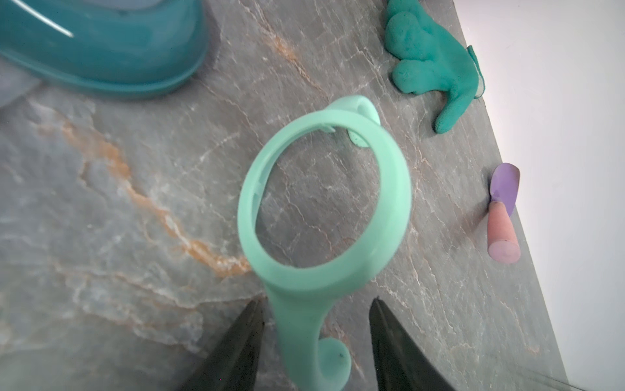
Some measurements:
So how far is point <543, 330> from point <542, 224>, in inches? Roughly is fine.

7 inches

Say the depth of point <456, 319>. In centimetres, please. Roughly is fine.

20 centimetres

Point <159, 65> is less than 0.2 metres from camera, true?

yes

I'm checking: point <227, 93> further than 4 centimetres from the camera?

yes

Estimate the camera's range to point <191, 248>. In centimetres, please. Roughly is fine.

9 centimetres

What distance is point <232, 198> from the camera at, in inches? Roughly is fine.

4 inches

